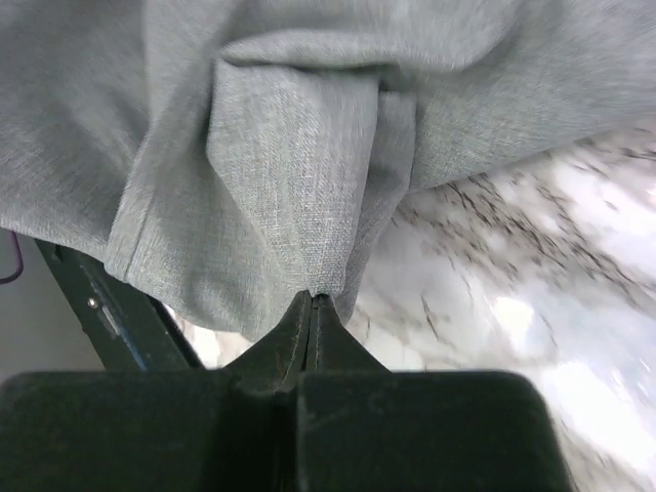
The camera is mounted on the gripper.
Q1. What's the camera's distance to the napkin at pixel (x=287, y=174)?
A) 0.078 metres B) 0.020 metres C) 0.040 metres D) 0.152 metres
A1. D) 0.152 metres

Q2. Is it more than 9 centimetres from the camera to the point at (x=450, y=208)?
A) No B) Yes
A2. B) Yes

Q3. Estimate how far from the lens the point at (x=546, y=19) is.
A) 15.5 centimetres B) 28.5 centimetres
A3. A) 15.5 centimetres

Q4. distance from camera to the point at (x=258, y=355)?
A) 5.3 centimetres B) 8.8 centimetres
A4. B) 8.8 centimetres

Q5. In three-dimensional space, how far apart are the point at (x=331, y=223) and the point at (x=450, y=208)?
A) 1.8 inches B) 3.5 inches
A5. B) 3.5 inches

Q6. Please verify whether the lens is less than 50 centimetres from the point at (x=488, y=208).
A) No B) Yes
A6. B) Yes

